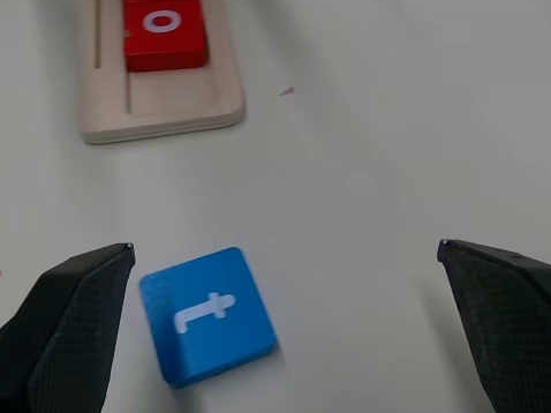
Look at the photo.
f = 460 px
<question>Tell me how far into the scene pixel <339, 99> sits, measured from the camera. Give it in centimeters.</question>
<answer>17.8cm</answer>
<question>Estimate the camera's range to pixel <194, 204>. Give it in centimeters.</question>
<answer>15.1cm</answer>
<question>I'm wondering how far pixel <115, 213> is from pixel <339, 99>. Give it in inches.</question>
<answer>3.7in</answer>
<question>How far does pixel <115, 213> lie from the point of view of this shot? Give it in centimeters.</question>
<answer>14.7cm</answer>
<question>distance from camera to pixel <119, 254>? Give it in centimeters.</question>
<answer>9.2cm</answer>
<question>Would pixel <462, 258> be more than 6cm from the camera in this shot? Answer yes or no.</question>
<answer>Yes</answer>
